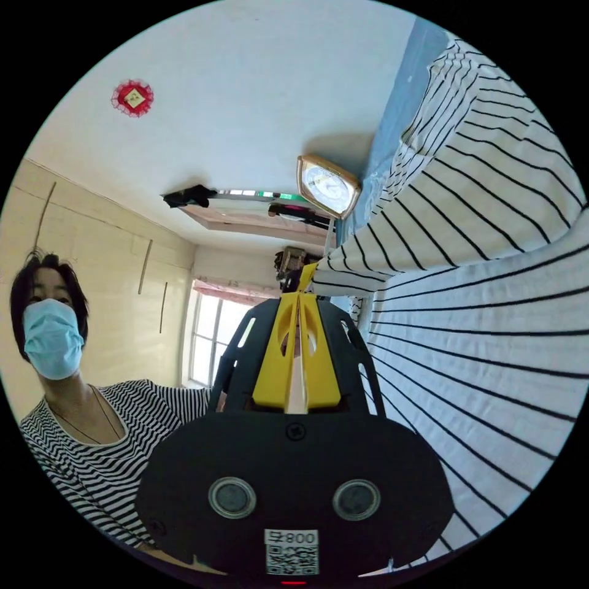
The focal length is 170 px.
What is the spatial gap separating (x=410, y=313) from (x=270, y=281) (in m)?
4.125

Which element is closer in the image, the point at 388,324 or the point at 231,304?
the point at 388,324

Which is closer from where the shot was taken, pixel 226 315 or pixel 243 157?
pixel 243 157

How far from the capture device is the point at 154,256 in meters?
3.037

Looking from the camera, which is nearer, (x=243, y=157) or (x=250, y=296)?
(x=243, y=157)

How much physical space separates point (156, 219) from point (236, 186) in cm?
245.4

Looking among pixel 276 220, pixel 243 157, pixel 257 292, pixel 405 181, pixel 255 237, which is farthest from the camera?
pixel 257 292

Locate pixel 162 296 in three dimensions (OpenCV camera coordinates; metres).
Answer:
(-3.373, -0.124, 3.536)

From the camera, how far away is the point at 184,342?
4405 millimetres

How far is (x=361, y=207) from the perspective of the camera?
929mm

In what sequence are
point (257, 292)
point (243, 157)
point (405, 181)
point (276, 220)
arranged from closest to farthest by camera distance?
point (405, 181)
point (243, 157)
point (276, 220)
point (257, 292)

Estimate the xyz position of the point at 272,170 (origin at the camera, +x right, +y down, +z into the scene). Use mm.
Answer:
(-214, -1080, 1194)

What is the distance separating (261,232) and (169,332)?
11.970ft

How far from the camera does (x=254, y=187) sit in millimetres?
1485

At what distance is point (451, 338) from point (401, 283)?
233 millimetres

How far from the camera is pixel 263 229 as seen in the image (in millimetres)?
2922

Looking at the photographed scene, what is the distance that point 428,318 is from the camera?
0.942ft

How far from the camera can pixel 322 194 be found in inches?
49.49

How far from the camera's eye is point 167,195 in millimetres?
1592

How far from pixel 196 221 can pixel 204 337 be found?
3460 mm

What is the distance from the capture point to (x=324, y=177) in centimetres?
102.3

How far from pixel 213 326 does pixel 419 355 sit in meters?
5.337

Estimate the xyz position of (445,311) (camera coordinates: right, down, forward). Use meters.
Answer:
(0.262, 0.019, 0.241)
